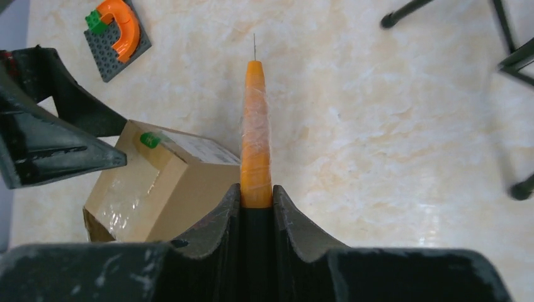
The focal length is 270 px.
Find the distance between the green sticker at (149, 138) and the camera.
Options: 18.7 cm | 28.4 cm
28.4 cm
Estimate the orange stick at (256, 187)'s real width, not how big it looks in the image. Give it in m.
0.013 m
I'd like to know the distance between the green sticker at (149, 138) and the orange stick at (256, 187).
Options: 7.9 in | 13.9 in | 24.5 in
7.9 in
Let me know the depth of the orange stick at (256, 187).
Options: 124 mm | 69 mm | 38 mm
124 mm
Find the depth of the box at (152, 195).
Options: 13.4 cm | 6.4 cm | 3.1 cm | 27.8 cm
27.8 cm
